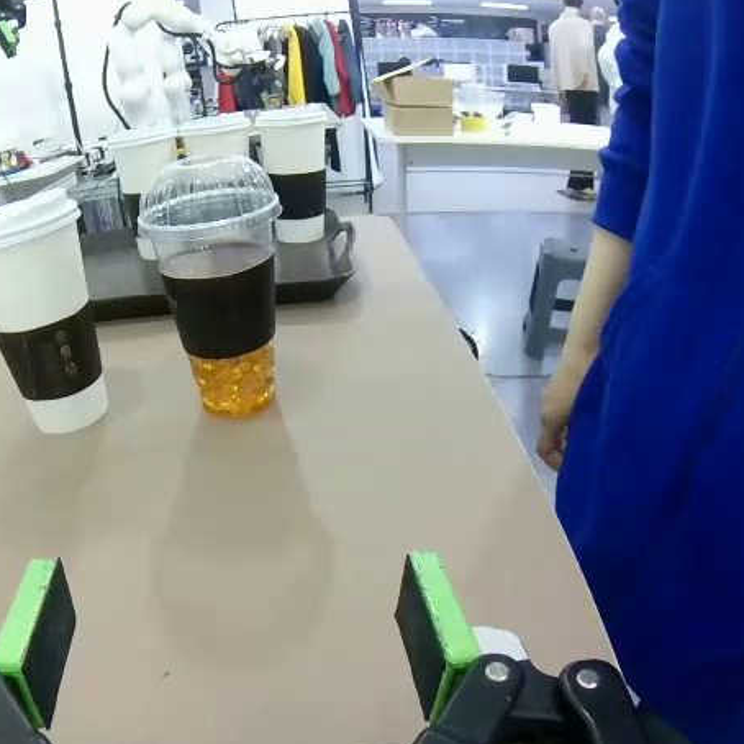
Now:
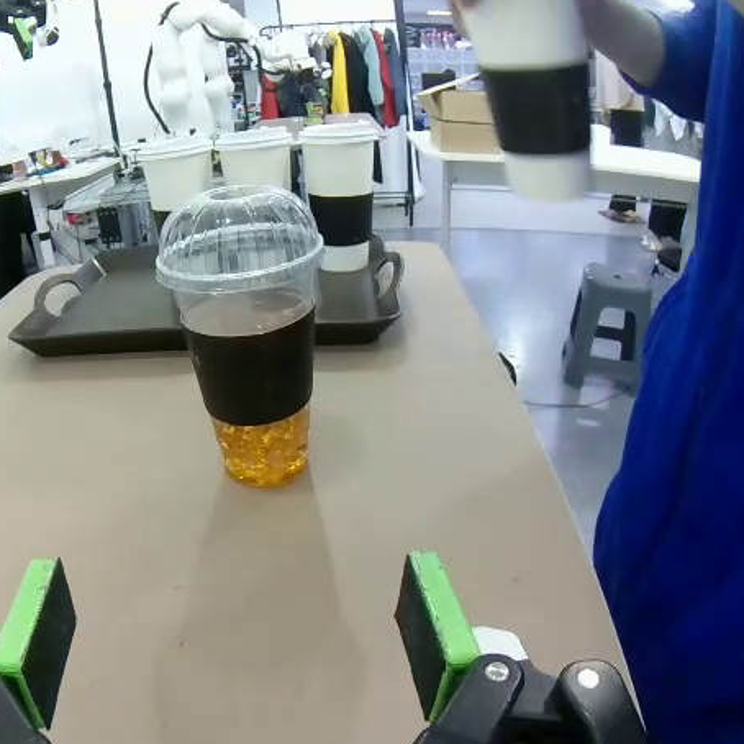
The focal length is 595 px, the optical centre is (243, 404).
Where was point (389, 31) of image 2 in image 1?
[343, 22]
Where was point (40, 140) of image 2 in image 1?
[4, 141]
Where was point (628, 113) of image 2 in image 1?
[583, 94]
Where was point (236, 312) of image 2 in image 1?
[206, 258]
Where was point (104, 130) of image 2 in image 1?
[66, 130]
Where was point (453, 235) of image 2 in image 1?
[410, 219]
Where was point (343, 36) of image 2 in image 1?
[297, 29]
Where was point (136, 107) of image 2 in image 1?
[96, 106]
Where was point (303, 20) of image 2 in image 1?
[258, 15]
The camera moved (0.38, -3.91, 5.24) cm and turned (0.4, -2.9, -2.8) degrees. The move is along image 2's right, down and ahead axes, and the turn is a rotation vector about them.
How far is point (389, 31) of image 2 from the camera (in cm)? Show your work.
In image 1: (343, 22)
Lens distortion: too large to triangulate
Estimated depth ≈ 348.5 cm
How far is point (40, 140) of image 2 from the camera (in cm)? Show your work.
In image 1: (4, 141)
Lens distortion: too large to triangulate
Estimated depth ≈ 209.0 cm
